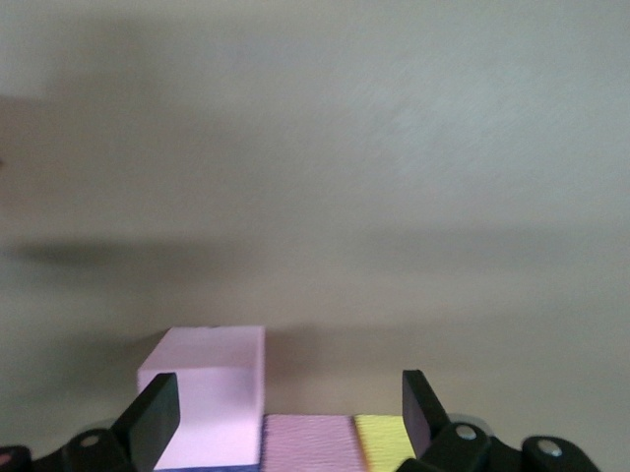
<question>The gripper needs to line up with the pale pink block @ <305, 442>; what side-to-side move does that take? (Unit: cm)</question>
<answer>0.4 right</answer>
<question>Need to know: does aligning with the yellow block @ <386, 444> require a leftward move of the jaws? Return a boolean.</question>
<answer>false</answer>
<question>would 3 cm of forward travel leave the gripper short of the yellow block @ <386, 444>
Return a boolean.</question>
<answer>true</answer>
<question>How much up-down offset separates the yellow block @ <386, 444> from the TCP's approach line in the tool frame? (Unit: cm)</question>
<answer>8.8 down</answer>
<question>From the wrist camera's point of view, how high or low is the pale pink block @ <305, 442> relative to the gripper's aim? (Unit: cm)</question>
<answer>8.0 down</answer>
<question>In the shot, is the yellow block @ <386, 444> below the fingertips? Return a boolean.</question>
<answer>true</answer>
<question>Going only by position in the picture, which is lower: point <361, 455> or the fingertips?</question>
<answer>point <361, 455></answer>
